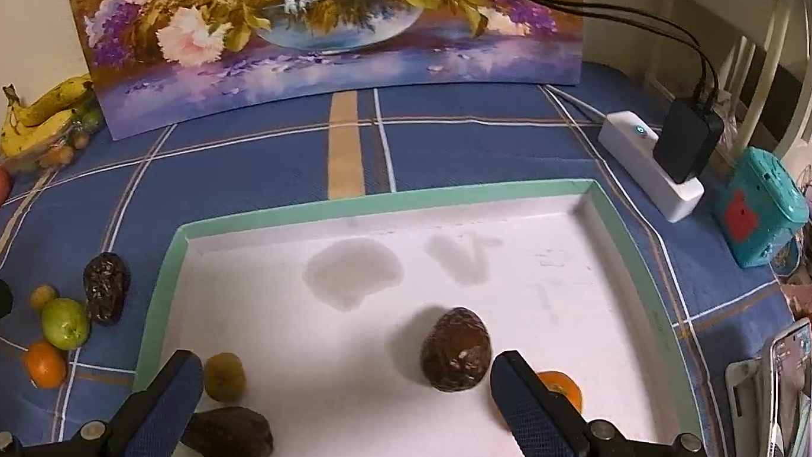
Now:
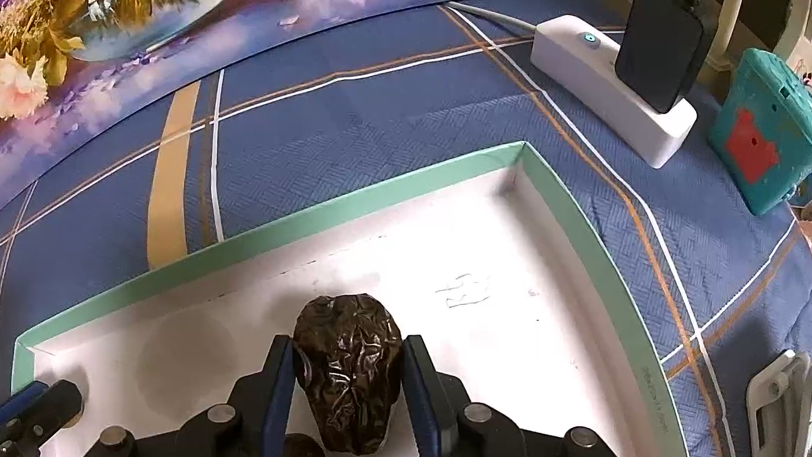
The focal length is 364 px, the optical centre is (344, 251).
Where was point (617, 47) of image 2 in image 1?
[656, 138]
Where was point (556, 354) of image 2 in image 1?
[600, 304]
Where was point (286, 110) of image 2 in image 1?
[435, 131]
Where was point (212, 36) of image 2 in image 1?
[376, 61]
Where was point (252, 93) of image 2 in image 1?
[406, 112]
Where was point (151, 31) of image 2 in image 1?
[331, 39]
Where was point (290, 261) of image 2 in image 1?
[442, 219]
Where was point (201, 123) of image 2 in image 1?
[367, 121]
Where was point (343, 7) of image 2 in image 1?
[475, 70]
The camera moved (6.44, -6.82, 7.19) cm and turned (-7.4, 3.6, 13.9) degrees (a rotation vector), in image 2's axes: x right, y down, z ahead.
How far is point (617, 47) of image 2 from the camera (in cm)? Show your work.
In image 1: (656, 138)
Lens distortion: too large to triangulate
Depth by eye ≈ 15.3 cm
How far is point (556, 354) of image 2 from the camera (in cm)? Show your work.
In image 1: (600, 304)
Lens distortion: too large to triangulate
Depth by eye ≈ 11.8 cm
